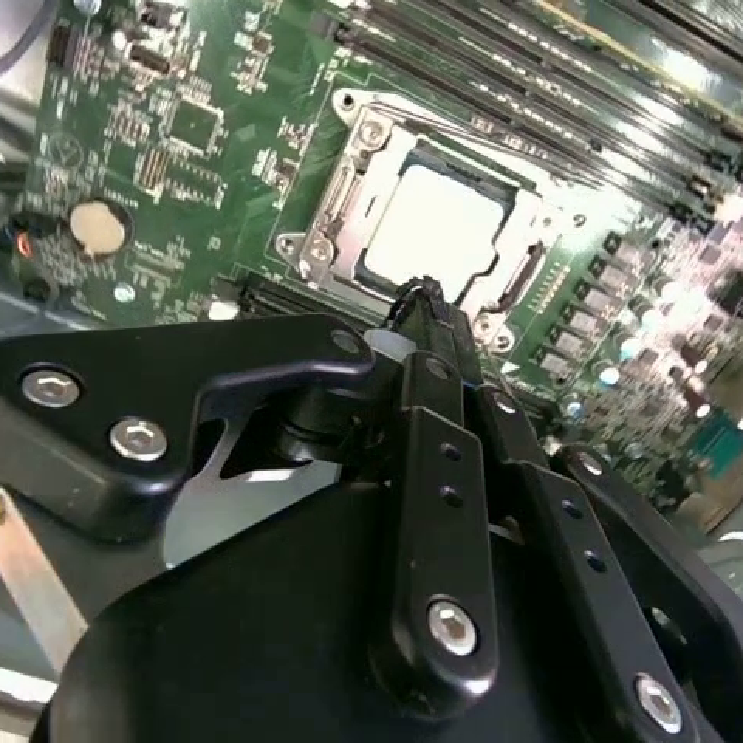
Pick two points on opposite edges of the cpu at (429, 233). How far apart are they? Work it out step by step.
Physical size: about 4.3 cm
Endpoints: (386, 212), (490, 264)
Size in the image = sqrt((490 - 386)^2 + (264 - 212)^2) = 116 px
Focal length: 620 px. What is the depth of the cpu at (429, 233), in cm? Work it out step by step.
Depth = focal length * physical size / size in the image = 620 * 4.3 / 116 = 23.0 cm
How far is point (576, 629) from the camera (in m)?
0.074
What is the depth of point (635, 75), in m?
0.203
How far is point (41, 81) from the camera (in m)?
0.221
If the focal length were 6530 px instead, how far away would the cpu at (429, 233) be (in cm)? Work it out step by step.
Depth = focal length * physical size / size in the image = 6530 * 4.3 / 116 = 242.1 cm
